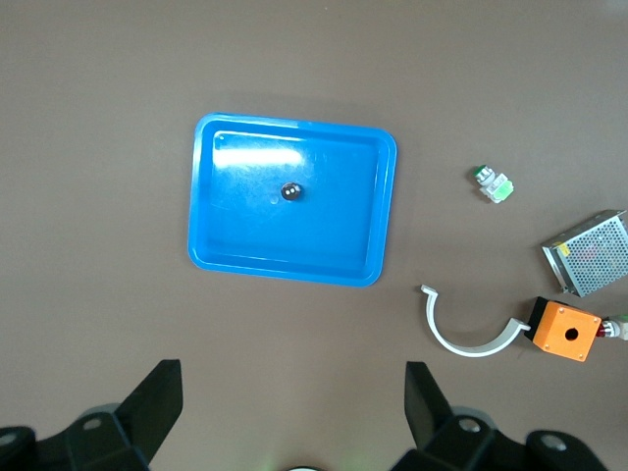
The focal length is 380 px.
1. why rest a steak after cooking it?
Resting lets the juices settle back into the meat so fewer run out when you cut it.
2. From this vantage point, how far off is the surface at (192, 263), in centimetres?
68.3 cm
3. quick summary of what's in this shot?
A shallow blue tray with a small dark round object in it sits on a plain grey-brown surface, with a small clear and green part, a perforated metal box, an orange box with a black hole and a curved white piece to the right, and black gripper fingers at the bottom edge.
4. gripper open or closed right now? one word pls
Open
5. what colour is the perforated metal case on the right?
silver-grey
